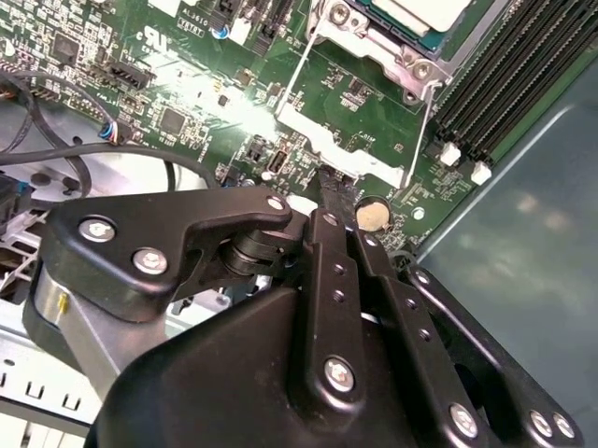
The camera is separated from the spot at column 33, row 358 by 178 mm.
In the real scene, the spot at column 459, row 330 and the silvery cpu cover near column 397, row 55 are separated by 125 mm, point to point.
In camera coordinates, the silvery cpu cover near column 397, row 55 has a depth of 169 mm.
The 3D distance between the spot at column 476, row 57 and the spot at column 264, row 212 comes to 134 mm.
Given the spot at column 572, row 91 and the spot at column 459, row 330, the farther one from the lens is the spot at column 572, row 91.
